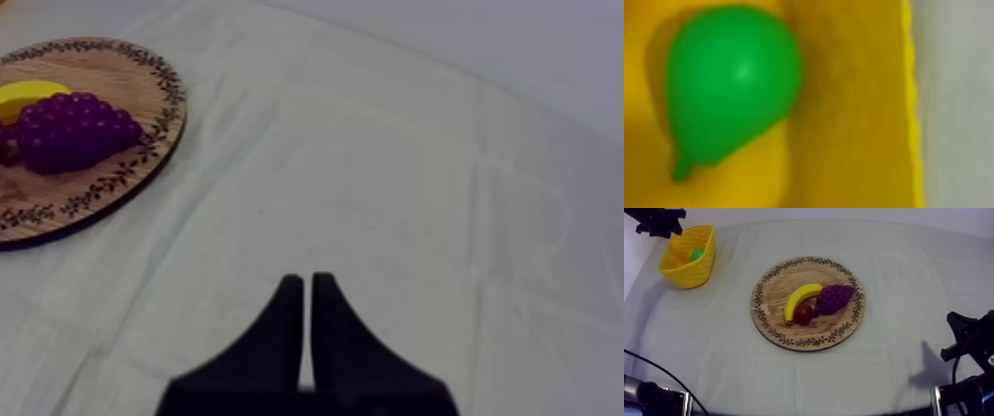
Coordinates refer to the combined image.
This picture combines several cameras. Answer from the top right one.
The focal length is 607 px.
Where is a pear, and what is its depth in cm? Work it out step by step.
Pixel: (730, 81)
Edge pixels: (724, 5), (739, 148)
Apparent span = √((739 − 724)² + (148 − 5)²) = 144 px
Real span ≈ 7.0 cm
Depth = focal length × real span ÷ apparent span = 607 × 7.0 ÷ 144 = 29.5 cm
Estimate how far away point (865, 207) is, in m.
0.27
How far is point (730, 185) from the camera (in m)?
0.34
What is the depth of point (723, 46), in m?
0.27
